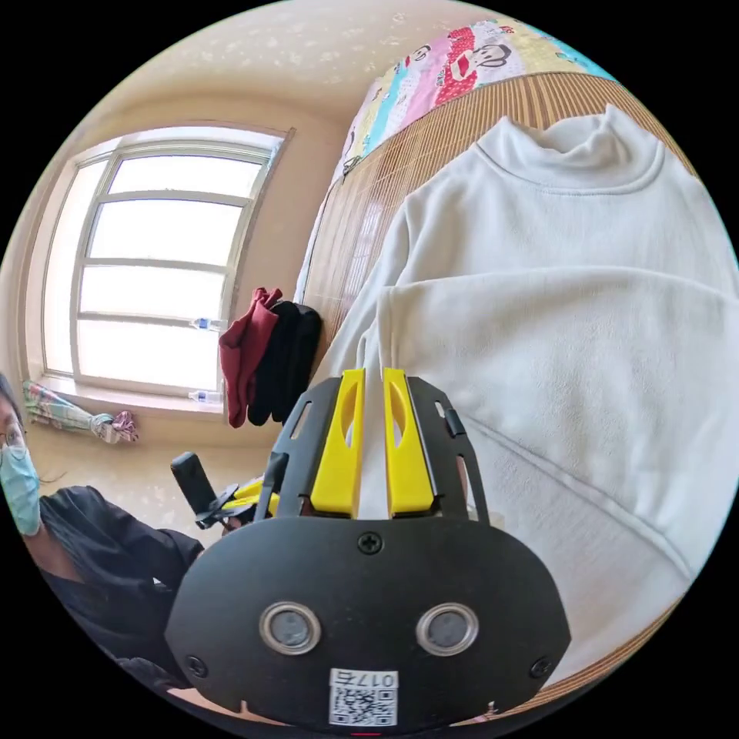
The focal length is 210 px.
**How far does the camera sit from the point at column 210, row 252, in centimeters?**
Its depth is about 106.7 centimeters.

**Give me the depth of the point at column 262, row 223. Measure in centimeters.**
101.3 centimeters.

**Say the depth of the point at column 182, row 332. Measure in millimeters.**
Roughly 1157 millimeters.

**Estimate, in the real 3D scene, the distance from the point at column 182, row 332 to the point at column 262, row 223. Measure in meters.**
Estimated: 0.916 meters.

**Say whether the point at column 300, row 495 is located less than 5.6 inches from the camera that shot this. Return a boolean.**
true

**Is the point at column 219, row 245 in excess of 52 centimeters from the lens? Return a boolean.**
true

